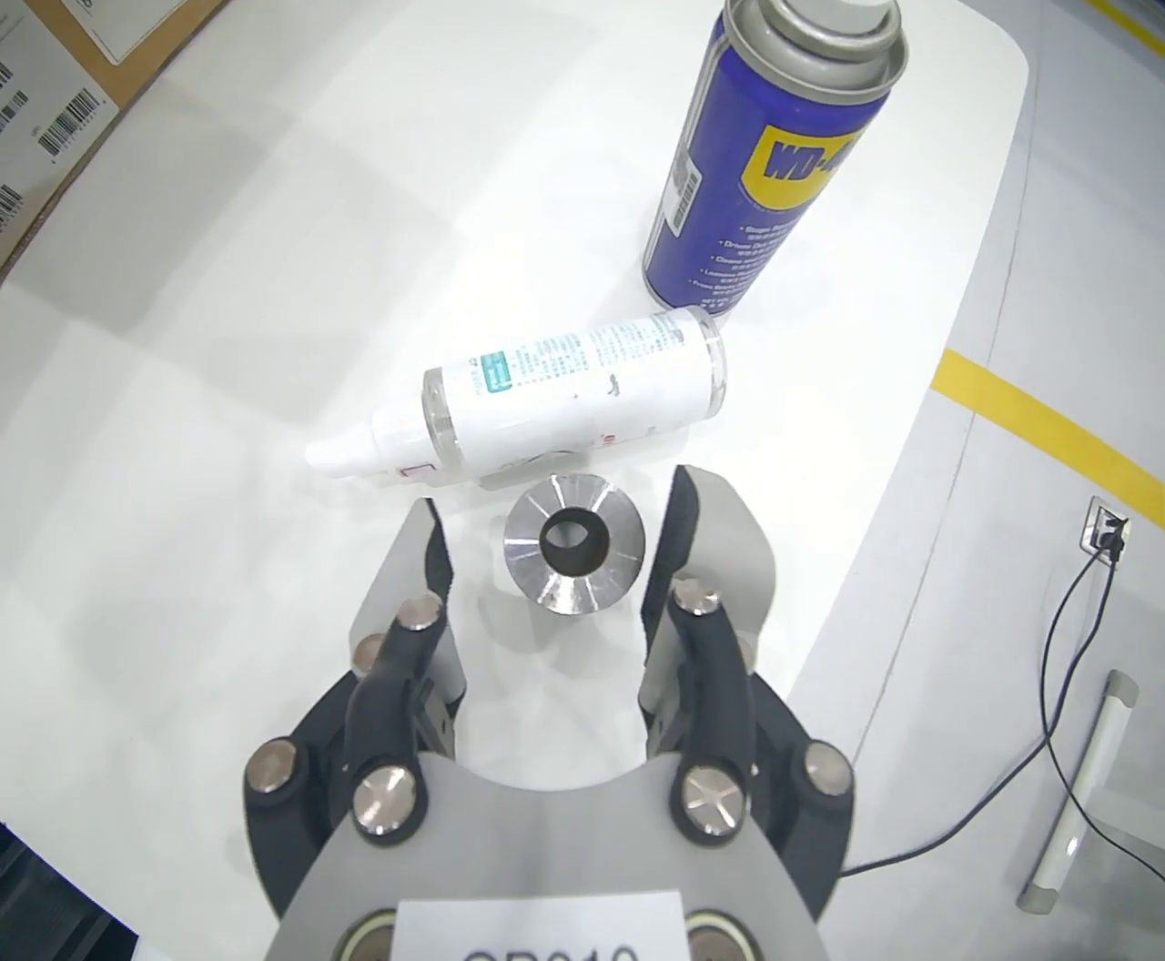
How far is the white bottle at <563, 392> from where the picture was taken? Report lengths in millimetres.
Somewhere near 129mm.
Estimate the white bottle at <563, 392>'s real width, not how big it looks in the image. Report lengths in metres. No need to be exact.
It measures about 0.04m.
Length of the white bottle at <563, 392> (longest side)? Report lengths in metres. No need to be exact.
0.14m, roughly.
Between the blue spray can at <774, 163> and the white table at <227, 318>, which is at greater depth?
Probably the white table.
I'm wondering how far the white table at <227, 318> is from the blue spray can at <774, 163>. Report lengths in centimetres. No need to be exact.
Approximately 20cm.
